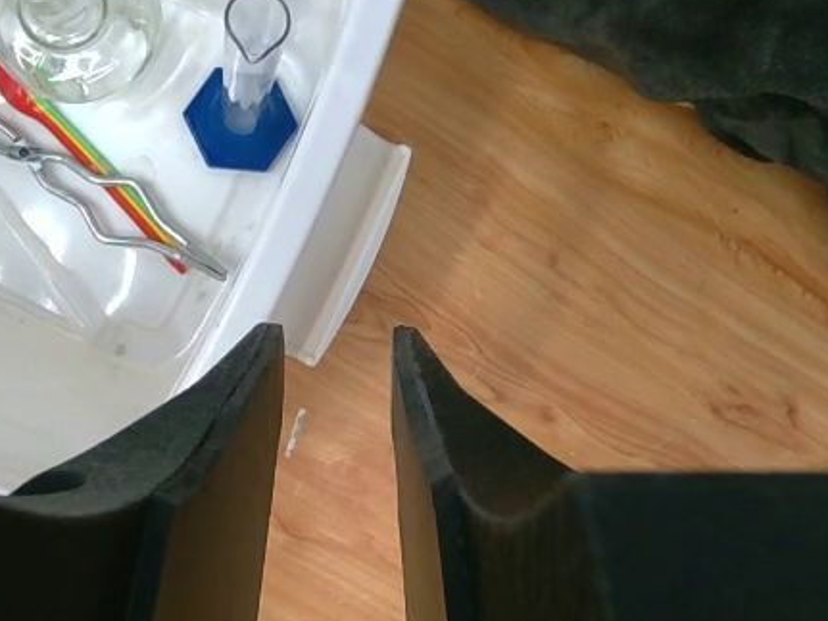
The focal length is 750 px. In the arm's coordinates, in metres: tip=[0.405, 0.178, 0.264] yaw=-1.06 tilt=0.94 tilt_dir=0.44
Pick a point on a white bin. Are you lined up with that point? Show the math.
White bin: at (4, 350)
Going straight down, the gripper lands at: (317, 325)
Offset right in the image ≈ -0.143 m
Offset up in the image ≈ -0.017 m
Image right, in the arm's axes = (cos(yaw), sin(yaw)) = (cos(-1.06), sin(-1.06)) = (0.489, -0.872)
Image up, in the arm's axes = (-sin(yaw), cos(yaw)) = (0.872, 0.489)
Move = offset right × image right + offset up × image up = -0.143 × (0.489, -0.872) + (-0.017) × (0.872, 0.489) = (-0.085, 0.116) m
Goal = tip + move = (0.405, 0.178) + (-0.085, 0.116) = (0.320, 0.294) m
Length of the move = √((-0.085)² + 0.116²) = 0.144 m
Lined up (within 0.02 m)? 0.144 ≥ 0.02, so no
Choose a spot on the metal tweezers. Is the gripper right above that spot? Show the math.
Metal tweezers: at (14, 145)
Going straight down, the gripper lands at: (317, 325)
Offset right in the image ≈ -0.150 m
Offset up in the image ≈ 0.085 m
Image right, in the arm's axes = (cos(yaw), sin(yaw)) = (cos(-1.06), sin(-1.06)) = (0.489, -0.872)
Image up, in the arm's axes = (-sin(yaw), cos(yaw)) = (0.872, 0.489)
Move = offset right × image right + offset up × image up = -0.150 × (0.489, -0.872) + 0.085 × (0.872, 0.489) = (0.001, 0.172) m
Goal = tip + move = (0.405, 0.178) + (0.001, 0.172) = (0.406, 0.350) m
Length of the move = √(0.001² + 0.172²) = 0.172 m
Lined up (within 0.02 m)? 0.172 ≥ 0.02, so no
